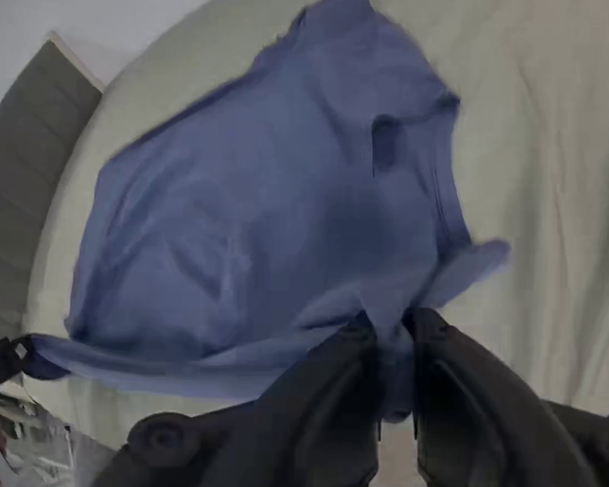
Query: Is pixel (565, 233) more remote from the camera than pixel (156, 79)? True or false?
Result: False
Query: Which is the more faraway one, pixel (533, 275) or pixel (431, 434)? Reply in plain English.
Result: Pixel (533, 275), it's more distant.
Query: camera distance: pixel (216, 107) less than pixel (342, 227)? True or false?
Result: False
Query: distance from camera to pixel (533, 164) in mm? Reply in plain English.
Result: That's 187 millimetres.
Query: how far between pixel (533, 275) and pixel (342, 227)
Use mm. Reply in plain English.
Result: 141 millimetres
